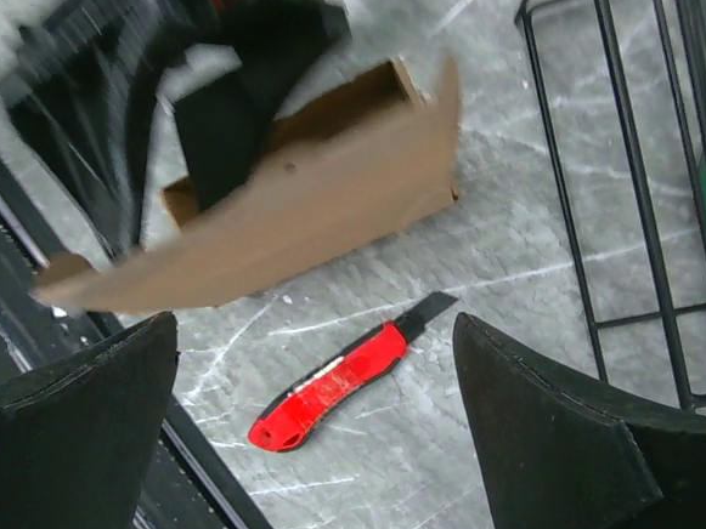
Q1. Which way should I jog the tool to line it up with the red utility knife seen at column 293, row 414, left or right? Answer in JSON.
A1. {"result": "left"}

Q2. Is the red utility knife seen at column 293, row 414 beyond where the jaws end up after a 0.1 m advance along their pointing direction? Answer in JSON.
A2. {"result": false}

